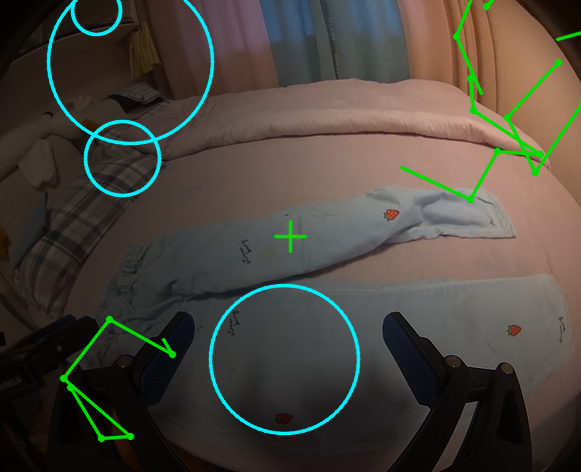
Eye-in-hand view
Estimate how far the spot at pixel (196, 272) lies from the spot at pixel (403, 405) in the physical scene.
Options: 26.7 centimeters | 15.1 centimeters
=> 26.7 centimeters
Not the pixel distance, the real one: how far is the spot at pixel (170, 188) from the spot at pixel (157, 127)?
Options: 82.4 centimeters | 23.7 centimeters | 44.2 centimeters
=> 44.2 centimeters
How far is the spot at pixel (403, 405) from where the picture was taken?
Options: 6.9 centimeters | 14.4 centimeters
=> 14.4 centimeters
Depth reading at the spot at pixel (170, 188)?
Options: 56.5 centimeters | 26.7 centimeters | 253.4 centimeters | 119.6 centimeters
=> 56.5 centimeters
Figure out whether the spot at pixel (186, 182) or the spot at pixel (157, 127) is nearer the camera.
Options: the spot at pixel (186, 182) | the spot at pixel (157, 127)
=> the spot at pixel (186, 182)
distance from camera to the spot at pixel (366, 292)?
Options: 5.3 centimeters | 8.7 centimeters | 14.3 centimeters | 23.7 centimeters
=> 23.7 centimeters
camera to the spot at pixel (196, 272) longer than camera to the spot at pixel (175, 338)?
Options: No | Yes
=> Yes
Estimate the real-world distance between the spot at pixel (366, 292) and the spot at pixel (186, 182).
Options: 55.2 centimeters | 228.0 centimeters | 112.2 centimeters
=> 55.2 centimeters
